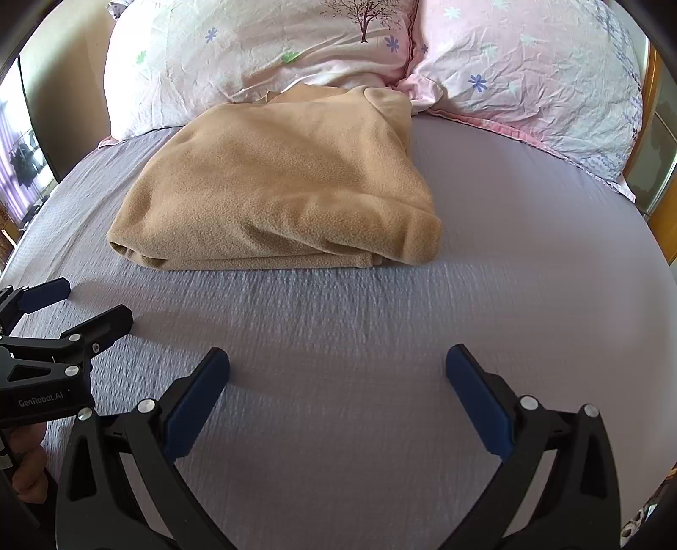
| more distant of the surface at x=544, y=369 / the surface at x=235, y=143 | The surface at x=235, y=143 |
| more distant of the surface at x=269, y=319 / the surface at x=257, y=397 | The surface at x=269, y=319 |
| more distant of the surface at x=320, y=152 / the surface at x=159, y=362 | The surface at x=320, y=152 |
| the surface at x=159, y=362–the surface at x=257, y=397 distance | 2.4in |
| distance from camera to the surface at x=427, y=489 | 3.0in |
